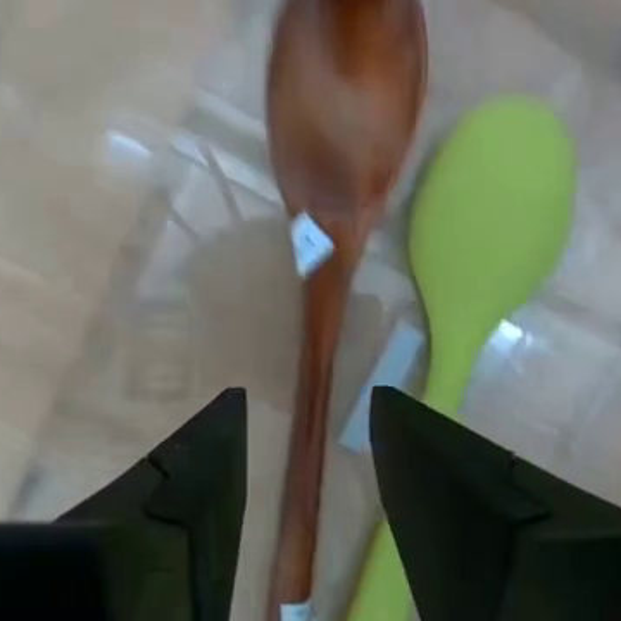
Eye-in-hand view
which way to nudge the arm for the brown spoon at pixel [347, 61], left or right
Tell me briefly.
Looks like right.
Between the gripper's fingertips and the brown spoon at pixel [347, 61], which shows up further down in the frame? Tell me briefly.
In the frame, the gripper's fingertips appear further down.
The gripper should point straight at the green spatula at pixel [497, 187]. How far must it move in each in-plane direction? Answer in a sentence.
Move 5.9 centimeters to the right and 3.4 centimeters up to align with the green spatula at pixel [497, 187].
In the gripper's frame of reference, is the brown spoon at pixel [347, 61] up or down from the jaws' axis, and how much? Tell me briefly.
6.7 centimeters up in the wrist view.
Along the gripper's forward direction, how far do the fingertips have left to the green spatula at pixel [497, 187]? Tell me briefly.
6.5 centimeters ahead.
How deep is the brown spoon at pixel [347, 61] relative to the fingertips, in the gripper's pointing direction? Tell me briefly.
Looks like 6.9 centimeters.
